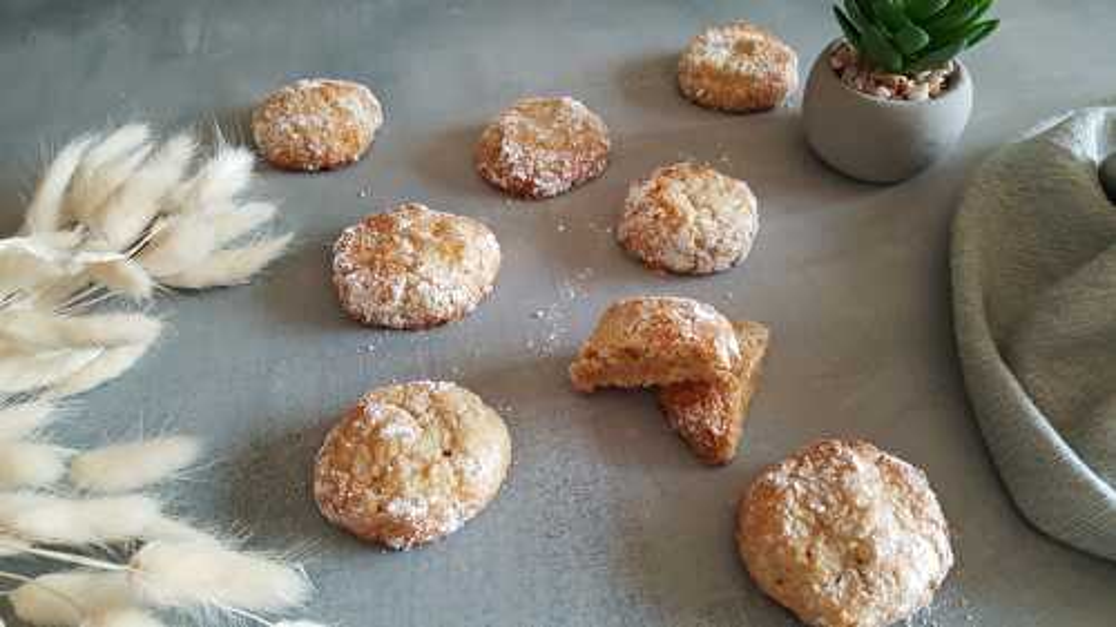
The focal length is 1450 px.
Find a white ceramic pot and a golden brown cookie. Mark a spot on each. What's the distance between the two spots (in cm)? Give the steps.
White ceramic pot: at (880, 126), depth ≈ 50.5 cm
Golden brown cookie: at (411, 462), depth ≈ 41.8 cm
Difference across the image ≈ 18.9 cm
Depth difference = 50.5 - 41.8 = 8.7 cm
Distance = √(difference across the image² + depth difference²) = √(18.9² + 8.7²) = 20.8 cm
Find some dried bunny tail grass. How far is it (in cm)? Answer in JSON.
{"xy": [215, 579], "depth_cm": 37.1}
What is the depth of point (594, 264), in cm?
49.8
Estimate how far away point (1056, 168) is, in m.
0.475
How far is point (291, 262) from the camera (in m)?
0.498
